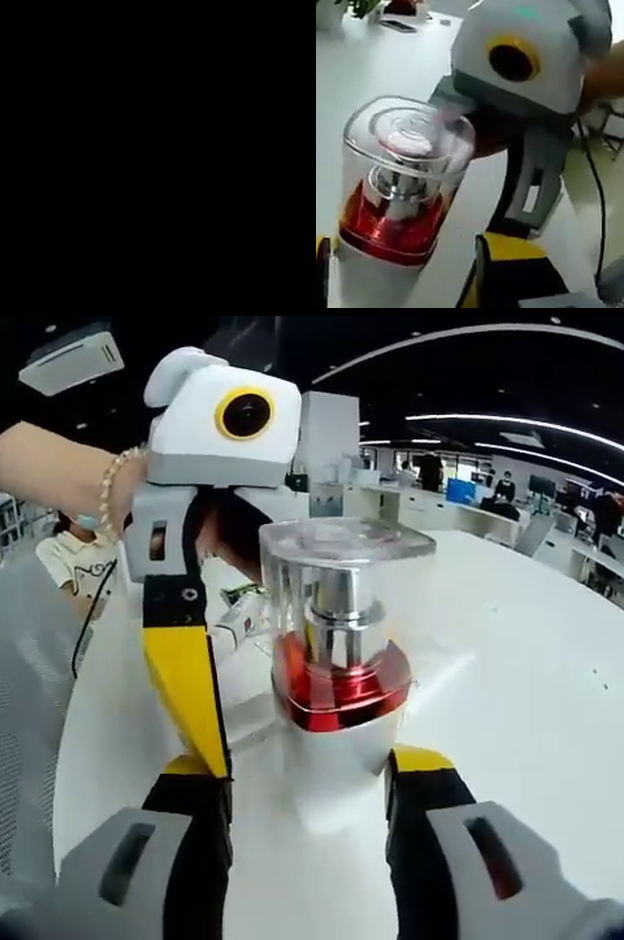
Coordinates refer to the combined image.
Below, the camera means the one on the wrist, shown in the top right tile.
- which is deeper the surface at (611, 138) or the surface at (341, 82)
- the surface at (611, 138)
- which is deeper the surface at (373, 72) or the surface at (497, 61)
- the surface at (373, 72)
- which is deeper the surface at (319, 25) or the surface at (596, 221)
- the surface at (596, 221)
